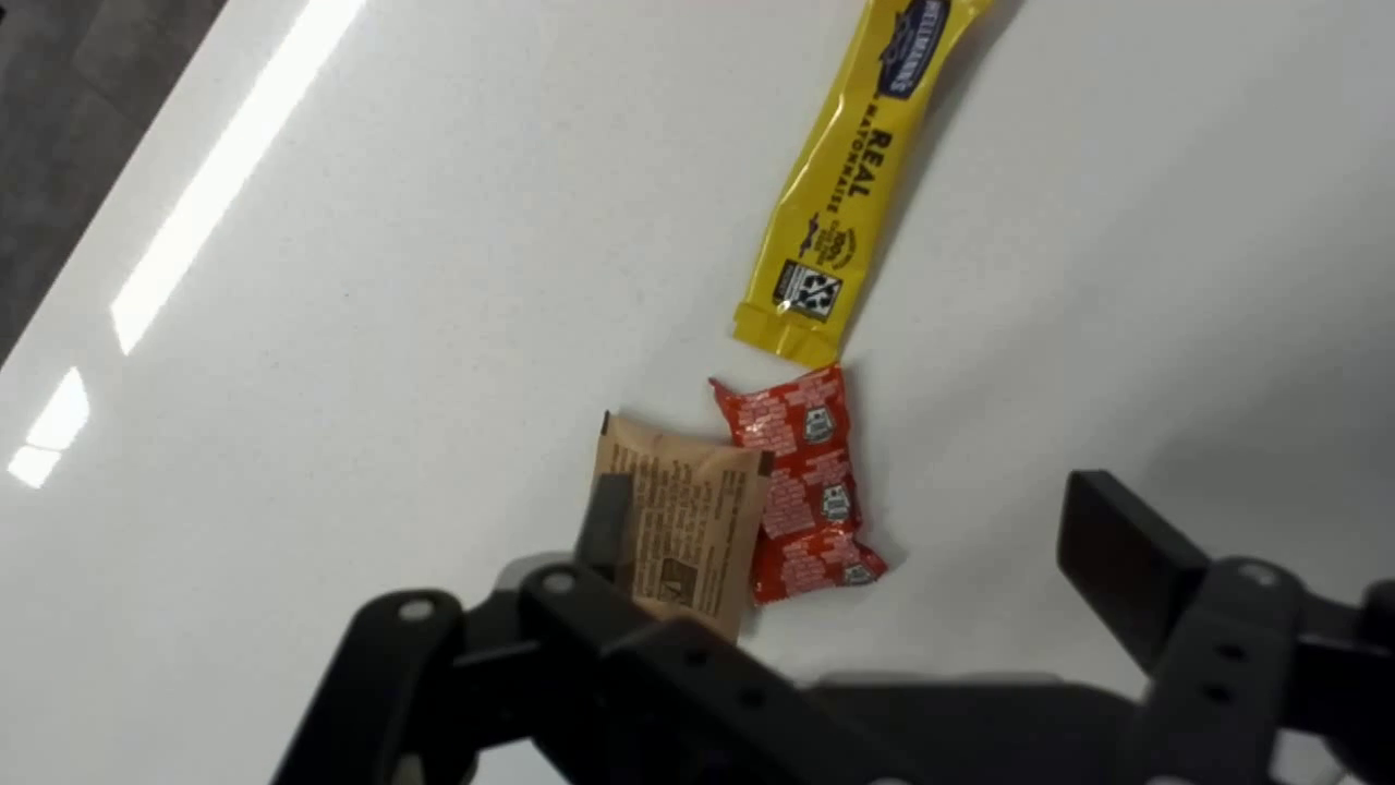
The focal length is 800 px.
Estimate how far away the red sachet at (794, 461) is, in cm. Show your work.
True span ≈ 5.9 cm
Edge pixels: (779, 385), (821, 588)
Span in the image = sqrt((821 - 779)^2 + (588 - 385)^2) = 207 px
Depth = focal length * true span / span in the image = 800 * 5.9 / 207 = 22.8 cm
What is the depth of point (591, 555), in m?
0.125
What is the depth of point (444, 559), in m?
0.241
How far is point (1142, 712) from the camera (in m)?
0.079
